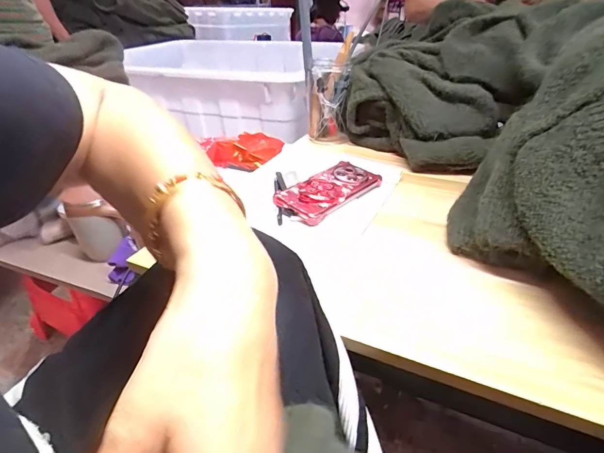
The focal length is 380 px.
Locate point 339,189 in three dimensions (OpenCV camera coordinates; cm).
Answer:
(5.3, -5.3, 53.4)

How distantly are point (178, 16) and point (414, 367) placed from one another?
2.096 metres

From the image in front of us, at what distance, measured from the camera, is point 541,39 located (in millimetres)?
597

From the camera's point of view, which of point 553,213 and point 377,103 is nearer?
point 553,213

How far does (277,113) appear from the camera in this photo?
1.142m

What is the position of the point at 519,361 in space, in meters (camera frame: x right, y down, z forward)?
(0.178, 0.110, 0.309)

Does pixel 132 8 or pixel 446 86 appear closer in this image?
pixel 446 86

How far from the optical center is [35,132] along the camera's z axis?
0.736 ft

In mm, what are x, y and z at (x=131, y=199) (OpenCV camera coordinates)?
(-110, -17, 245)

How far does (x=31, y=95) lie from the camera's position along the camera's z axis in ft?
0.727

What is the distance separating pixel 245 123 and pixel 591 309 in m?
1.043

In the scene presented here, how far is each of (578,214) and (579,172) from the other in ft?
0.135

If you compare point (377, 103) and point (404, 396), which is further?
point (404, 396)

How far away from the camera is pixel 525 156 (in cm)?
38.6

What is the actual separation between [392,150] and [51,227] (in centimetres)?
69.6

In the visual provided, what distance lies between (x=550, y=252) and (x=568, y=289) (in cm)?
6.3

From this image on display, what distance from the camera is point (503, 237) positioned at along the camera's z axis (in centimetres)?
37.4

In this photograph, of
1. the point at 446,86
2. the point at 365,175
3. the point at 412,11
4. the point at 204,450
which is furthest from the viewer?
the point at 412,11

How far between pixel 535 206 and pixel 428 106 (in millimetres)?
319

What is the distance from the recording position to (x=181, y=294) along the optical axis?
0.168 metres

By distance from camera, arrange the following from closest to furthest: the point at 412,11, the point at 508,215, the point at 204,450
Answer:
the point at 204,450 < the point at 508,215 < the point at 412,11

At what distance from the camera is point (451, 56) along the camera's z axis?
0.662 m

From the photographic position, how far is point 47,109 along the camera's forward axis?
231mm
